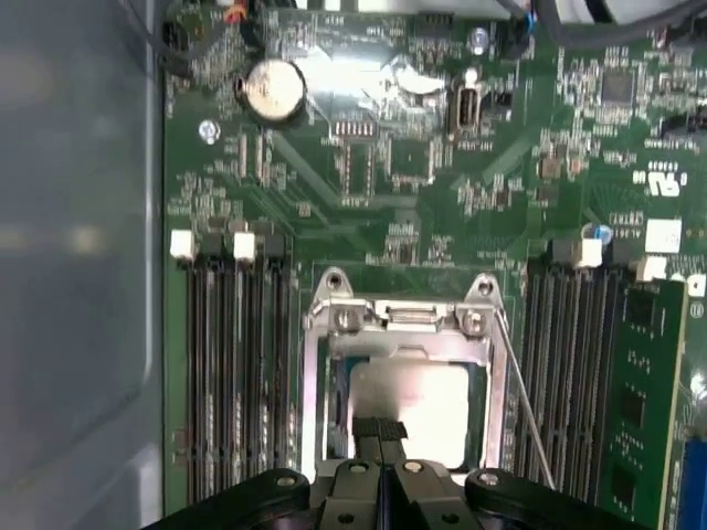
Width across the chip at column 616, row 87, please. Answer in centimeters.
1.1
